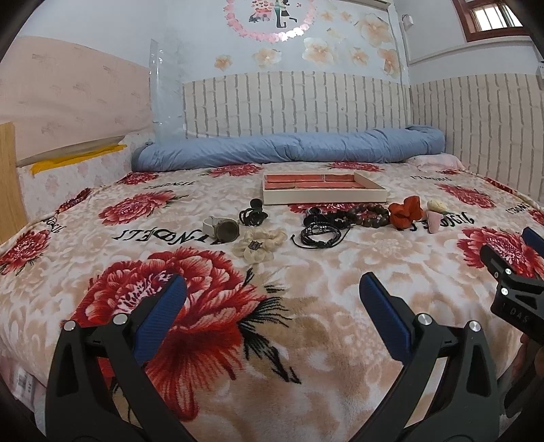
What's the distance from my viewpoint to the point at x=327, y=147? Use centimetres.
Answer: Roughly 106.5 cm.
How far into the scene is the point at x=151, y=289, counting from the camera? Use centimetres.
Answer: Roughly 22.0 cm.
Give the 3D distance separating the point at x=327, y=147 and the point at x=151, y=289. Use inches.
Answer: Roughly 41.9 in.
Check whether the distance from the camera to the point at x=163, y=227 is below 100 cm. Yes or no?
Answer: Yes.
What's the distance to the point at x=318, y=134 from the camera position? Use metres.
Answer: Roughly 1.174 m.
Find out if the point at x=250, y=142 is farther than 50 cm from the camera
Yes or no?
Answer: Yes.
